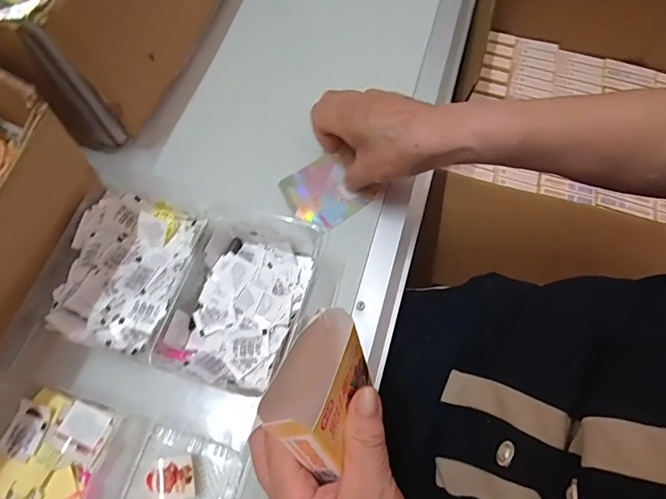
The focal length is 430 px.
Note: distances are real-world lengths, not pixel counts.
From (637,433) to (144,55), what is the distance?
454 mm

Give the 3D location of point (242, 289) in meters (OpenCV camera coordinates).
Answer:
(-0.077, 0.034, 0.367)

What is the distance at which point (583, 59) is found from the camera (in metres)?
0.792

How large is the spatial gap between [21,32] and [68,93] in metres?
0.062

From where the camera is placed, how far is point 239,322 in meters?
0.355

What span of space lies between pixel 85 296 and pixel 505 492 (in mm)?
349

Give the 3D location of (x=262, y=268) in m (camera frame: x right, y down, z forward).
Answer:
(-0.061, 0.016, 0.375)

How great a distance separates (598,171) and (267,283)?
284 mm

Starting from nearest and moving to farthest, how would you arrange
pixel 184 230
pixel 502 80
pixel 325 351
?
1. pixel 325 351
2. pixel 184 230
3. pixel 502 80

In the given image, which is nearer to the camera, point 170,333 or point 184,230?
point 170,333

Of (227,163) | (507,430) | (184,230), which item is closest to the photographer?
(507,430)

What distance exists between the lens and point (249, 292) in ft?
1.200

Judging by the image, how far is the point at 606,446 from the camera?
218 mm

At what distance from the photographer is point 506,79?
0.692 metres

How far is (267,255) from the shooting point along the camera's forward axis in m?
0.378

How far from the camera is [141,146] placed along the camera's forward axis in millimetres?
437

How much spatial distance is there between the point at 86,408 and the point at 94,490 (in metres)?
0.058

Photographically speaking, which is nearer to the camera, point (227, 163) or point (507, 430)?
point (507, 430)

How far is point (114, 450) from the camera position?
0.333 metres

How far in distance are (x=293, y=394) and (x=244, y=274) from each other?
176 mm

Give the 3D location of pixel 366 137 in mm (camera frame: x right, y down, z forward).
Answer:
(27, -90, 347)

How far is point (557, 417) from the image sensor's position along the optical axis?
286 mm
